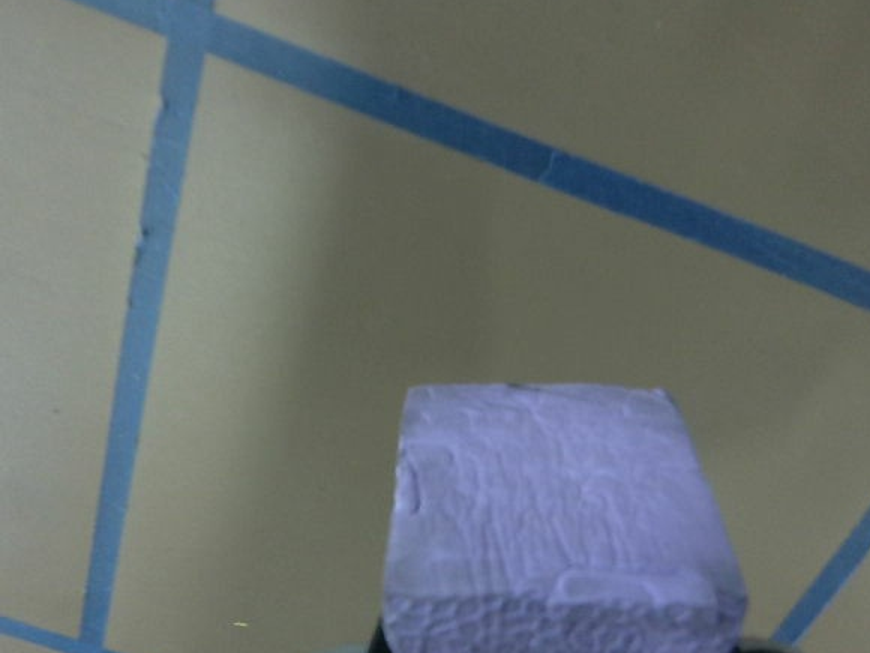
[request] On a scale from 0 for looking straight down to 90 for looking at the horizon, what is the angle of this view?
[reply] 24 deg
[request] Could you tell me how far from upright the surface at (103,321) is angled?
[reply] 90 deg
